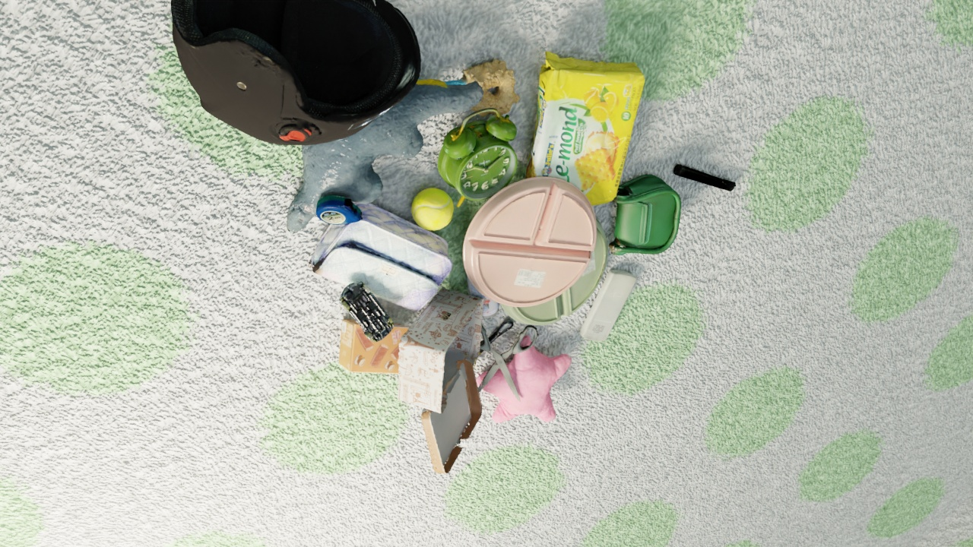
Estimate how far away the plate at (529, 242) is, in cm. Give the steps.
Edges: (462, 243), (596, 243)
True size parallel to the image plane ~ 21.2 cm
Size in the image = 596 - 462 = 134 px
Focal length ~ 700 px
Depth = focal length * true size / size in the image = 700 * 21.2 / 134 = 110.7 cm
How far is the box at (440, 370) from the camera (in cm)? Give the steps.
Edges: (442, 289), (438, 473)
True size parallel to the image plane ~ 30.5 cm
Size in the image = sqrt((442 - 438)**2 + (473 - 289)**2) = 184 px
Depth = focal length * true size / size in the image = 700 * 30.5 / 184 = 116.0 cm
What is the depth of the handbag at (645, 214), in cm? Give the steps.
Edges: (647, 174), (647, 254)
True size parallel to the image plane ~ 13.8 cm
Size in the image = 254 - 174 = 80 px
Depth = focal length * true size / size in the image = 700 * 13.8 / 80 = 120.8 cm
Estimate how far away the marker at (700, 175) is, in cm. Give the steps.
Edges: (673, 168), (734, 187)
True size parallel to the image plane ~ 11.3 cm
Size in the image = sqrt((734 - 673)**2 + (187 - 168)**2) = 64 px
Depth = focal length * true size / size in the image = 700 * 11.3 / 64 = 123.6 cm
